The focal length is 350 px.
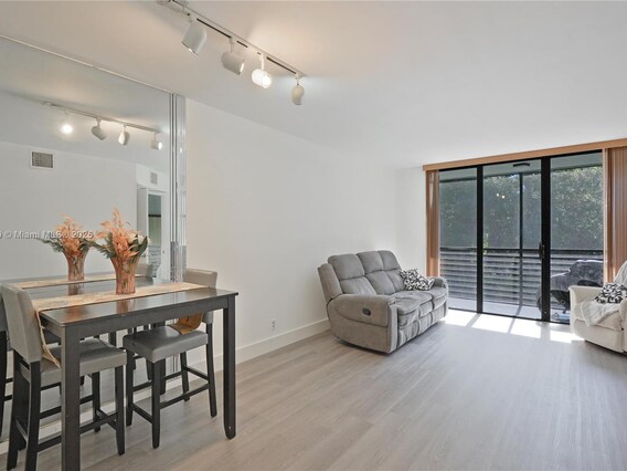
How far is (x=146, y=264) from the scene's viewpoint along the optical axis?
9.31 ft

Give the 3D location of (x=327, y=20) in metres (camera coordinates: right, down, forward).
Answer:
(0.07, -1.19, 1.91)

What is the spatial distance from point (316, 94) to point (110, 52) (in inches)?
59.7

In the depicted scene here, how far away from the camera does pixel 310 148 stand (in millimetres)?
4477

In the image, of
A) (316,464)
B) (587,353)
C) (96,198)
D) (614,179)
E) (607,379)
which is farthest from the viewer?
(614,179)

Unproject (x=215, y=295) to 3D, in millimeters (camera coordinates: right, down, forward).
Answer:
(-625, 383, 2189)

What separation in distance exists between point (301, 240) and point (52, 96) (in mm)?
2778

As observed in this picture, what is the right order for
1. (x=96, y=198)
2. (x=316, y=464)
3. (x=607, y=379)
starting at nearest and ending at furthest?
1. (x=316, y=464)
2. (x=96, y=198)
3. (x=607, y=379)

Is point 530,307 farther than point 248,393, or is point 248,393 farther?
point 530,307

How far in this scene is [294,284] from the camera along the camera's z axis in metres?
4.19

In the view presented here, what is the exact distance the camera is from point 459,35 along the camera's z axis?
2.08m

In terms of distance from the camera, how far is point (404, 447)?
2129 mm

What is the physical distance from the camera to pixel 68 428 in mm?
1561

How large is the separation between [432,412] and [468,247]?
3774 millimetres

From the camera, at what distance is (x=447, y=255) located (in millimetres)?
5942

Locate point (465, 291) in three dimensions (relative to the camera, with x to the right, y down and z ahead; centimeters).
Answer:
(249, 92, 577)

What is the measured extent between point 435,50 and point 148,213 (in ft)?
7.93

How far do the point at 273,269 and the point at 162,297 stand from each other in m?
1.85

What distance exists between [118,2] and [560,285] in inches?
231

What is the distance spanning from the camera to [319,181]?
463cm

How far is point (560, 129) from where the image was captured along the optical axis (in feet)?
13.0

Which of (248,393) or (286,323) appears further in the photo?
(286,323)

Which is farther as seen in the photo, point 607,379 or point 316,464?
point 607,379
